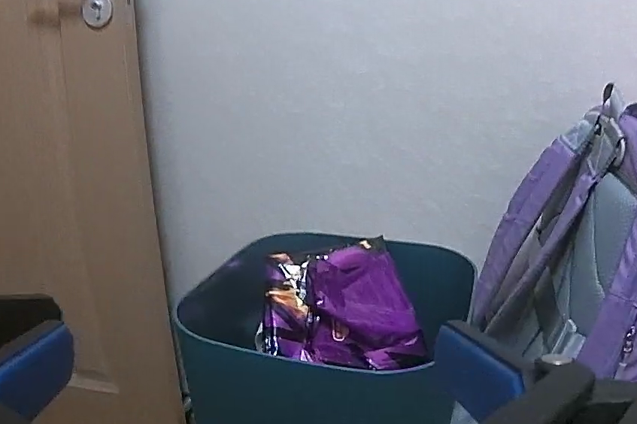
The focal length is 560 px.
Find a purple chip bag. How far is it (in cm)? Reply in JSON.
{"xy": [338, 306], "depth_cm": 46.7}
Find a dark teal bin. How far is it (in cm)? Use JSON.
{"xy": [271, 418], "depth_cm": 37.4}
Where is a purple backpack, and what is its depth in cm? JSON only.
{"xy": [617, 261], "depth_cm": 41.8}
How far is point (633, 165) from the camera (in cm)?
42.2
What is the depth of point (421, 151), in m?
0.789
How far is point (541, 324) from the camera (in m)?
0.531
